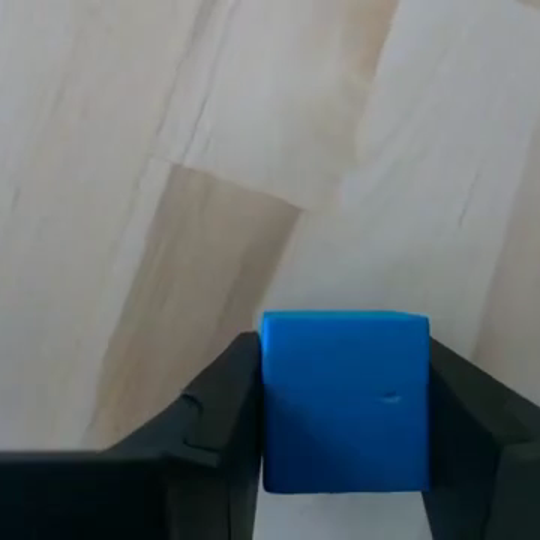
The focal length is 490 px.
From the image, the width of the blue block is estimated at 28 mm.
The distance between the lens and the blue block is 85 mm.
